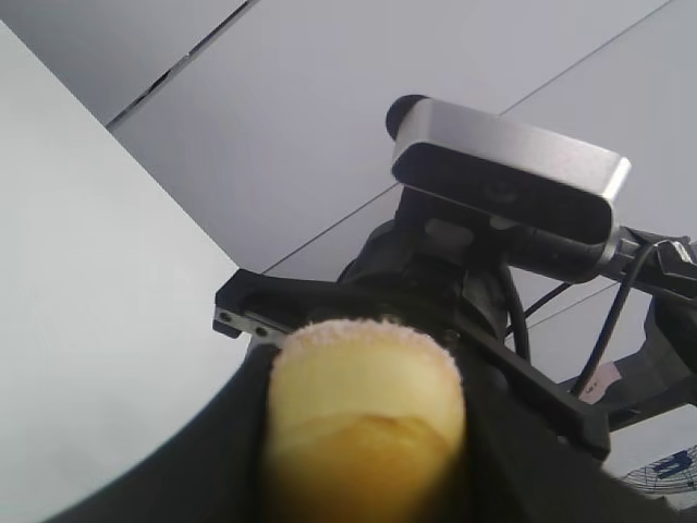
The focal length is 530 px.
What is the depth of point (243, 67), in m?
0.774
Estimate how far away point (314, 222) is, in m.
0.915
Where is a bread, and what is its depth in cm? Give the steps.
Pixel: (366, 429)
Edges: (268, 419), (462, 426)
Span in the image = sqrt((462 - 268)^2 + (426 - 419)^2) = 194 px
Actual span: about 3.2 cm
Depth = focal length * actual span / span in the image = 530 * 3.2 / 194 = 8.7 cm
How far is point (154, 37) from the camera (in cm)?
75.6
